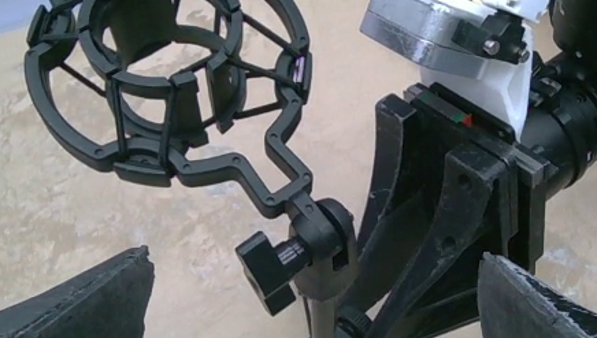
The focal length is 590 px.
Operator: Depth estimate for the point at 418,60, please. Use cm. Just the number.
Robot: 22.1
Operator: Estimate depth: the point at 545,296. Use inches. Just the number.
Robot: 4.1
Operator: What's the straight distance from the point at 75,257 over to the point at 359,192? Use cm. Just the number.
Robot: 23.5
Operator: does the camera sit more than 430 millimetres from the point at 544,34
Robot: yes
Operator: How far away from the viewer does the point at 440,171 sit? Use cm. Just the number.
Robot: 26.6
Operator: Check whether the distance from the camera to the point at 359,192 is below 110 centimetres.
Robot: yes
